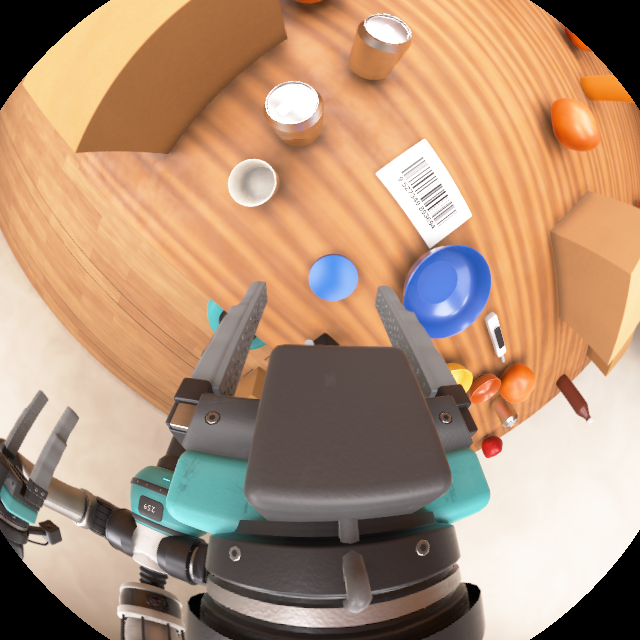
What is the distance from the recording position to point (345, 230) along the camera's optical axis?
1.148 ft

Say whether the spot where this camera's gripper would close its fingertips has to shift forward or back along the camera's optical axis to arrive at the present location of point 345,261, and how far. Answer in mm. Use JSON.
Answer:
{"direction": "forward", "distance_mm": 201}

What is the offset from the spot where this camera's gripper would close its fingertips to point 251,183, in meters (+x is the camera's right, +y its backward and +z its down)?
(-0.105, -0.130, -0.187)

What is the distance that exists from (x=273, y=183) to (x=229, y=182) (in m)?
0.072

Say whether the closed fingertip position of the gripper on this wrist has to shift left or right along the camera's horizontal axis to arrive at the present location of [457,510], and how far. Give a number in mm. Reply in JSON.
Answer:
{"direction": "right", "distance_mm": 30}

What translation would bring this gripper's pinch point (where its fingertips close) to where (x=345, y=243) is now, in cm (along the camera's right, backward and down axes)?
(4.0, -19.4, -10.6)

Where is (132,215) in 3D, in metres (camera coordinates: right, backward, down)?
(-0.361, -0.308, -0.201)

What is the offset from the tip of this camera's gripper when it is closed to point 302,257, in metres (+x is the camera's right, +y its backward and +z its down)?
(-0.031, -0.207, -0.085)

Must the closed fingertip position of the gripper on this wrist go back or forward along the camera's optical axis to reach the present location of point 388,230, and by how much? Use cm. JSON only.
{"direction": "forward", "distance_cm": 18.1}

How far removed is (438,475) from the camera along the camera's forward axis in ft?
0.083

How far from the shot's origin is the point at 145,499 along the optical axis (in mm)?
275

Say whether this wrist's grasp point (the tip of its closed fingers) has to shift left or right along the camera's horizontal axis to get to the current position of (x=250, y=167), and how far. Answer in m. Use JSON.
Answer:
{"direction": "left", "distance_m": 0.102}

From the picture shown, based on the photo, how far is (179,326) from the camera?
4.819 ft

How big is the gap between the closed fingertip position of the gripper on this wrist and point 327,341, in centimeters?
27.0

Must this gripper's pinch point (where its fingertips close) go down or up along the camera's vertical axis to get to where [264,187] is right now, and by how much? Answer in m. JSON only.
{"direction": "up", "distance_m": 0.180}

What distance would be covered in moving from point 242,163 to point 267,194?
7.2 cm

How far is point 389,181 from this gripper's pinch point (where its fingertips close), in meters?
0.257

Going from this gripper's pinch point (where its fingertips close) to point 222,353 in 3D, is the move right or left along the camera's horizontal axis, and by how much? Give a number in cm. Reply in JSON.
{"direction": "left", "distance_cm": 4.3}

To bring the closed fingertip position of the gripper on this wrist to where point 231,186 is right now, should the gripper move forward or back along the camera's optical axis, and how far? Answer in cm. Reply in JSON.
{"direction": "forward", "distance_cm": 9.2}

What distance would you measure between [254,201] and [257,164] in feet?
0.184
